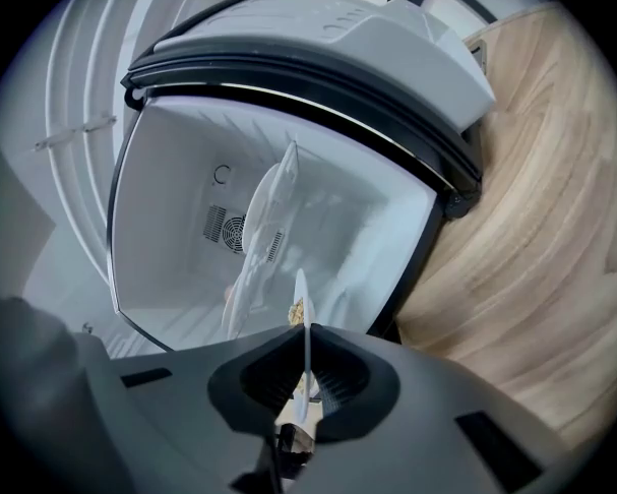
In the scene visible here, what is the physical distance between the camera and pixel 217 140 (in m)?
0.23

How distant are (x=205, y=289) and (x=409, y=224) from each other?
0.47m

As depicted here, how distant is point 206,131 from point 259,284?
0.35 metres

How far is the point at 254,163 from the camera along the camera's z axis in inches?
12.05

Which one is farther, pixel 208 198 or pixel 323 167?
pixel 208 198

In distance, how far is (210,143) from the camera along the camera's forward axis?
0.833 feet

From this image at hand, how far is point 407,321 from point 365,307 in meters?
0.06

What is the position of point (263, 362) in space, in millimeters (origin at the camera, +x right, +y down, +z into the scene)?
(-21, 54, 61)

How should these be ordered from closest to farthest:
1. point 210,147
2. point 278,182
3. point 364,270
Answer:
point 278,182, point 364,270, point 210,147

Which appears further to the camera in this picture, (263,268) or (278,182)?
(263,268)

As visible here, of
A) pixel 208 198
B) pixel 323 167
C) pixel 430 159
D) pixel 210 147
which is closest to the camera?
pixel 430 159

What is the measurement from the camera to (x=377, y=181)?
180 millimetres

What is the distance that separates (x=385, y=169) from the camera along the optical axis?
0.15 metres

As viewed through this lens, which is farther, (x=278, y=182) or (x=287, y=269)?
(x=287, y=269)

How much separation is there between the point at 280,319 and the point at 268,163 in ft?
1.24

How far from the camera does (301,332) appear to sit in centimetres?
9.5

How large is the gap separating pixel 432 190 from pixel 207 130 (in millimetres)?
328

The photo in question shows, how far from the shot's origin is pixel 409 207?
0.573ft

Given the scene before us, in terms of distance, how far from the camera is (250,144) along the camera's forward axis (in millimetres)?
210

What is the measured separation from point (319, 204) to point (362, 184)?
14.5cm

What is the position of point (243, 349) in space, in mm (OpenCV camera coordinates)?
(-33, 51, 65)

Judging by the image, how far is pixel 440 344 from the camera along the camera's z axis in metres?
0.12

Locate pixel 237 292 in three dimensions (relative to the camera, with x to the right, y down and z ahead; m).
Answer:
(-0.099, 0.063, 0.199)
